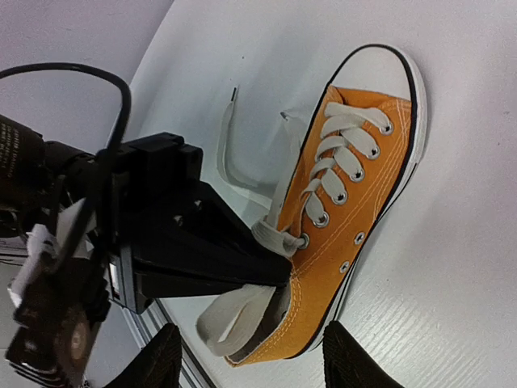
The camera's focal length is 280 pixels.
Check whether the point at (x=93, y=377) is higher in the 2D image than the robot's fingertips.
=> No
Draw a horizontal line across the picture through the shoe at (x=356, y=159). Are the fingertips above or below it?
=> Below
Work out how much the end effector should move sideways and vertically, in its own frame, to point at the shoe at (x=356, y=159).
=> Right by 2.3 inches; up by 1.5 inches
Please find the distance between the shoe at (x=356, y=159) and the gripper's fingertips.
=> Around 4.2 inches
